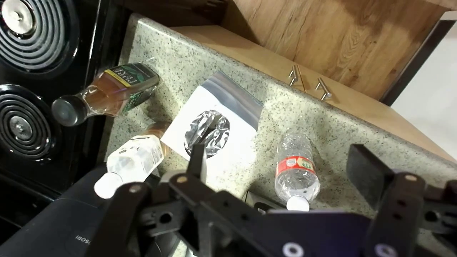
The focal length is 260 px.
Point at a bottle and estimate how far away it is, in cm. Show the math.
Location: (122, 87)
Edge pixels: (95, 78), (117, 115)
Size in the image = sqrt((117 - 95)^2 + (115 - 78)^2) = 43 px
Physical size ≈ 6.6 cm
Depth = focal length * physical size / size in the image = 260 * 6.6 / 43 = 39.9 cm
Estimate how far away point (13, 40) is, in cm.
50.2
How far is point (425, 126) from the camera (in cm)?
98.1
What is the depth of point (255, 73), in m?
0.502
